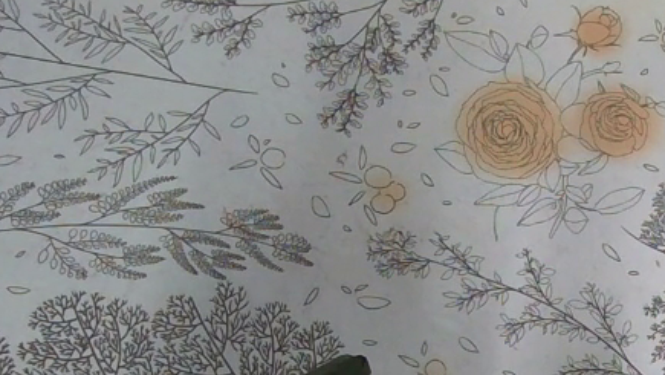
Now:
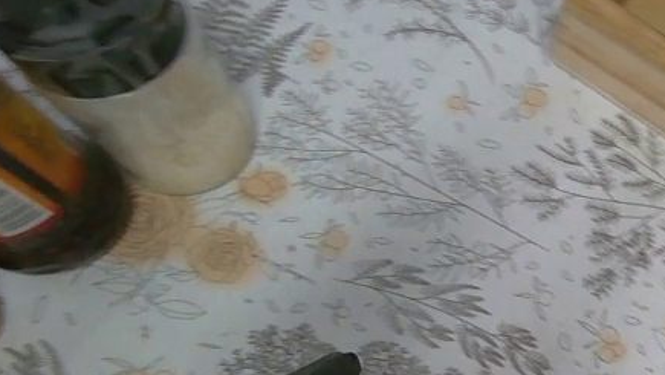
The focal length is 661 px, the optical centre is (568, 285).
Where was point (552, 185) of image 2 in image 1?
[230, 2]
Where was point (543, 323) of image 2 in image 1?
[282, 193]
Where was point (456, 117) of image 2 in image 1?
out of view
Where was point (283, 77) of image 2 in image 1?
out of view
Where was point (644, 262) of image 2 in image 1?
[394, 65]
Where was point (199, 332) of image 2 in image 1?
out of view
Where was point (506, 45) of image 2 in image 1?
out of view
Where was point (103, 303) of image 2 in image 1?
out of view
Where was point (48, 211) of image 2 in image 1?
out of view
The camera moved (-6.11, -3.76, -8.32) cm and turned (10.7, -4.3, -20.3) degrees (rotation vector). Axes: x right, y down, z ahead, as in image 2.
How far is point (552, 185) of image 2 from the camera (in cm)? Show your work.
Match in image 1: (230, 2)
Lens distortion: small
With the camera's turn undone = (230, 2) rotated by (-10.7, 4.3, 20.3) degrees = (396, 63)
Disparity in x = 396 - 552 = -156 px
Pixels from centre = 396 - 568 = -172 px
Depth = (focal length · move right - pixels from centre · move ahead) / disparity = (661 · (-6.11) - (-172) · (-8.32)) / (-156) = (-4038.71 - 1431.04) / (-156) = -5469.75 / (-156) = 35.1 cm
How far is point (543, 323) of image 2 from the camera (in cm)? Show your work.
Match in image 1: (282, 193)
Lens distortion: small
With the camera's turn undone = (282, 193) rotated by (-10.7, 4.3, 20.3) degrees = (369, 235)
Disparity in x = 369 - 543 = -174 px
Pixels from centre = 369 - 568 = -199 px
Depth = (focal length · move right - pixels from centre · move ahead) / disparity = (661 · (-6.11) - (-199) · (-8.32)) / (-174) = (-4038.71 - 1655.68) / (-174) = -5694.39 / (-174) = 32.7 cm
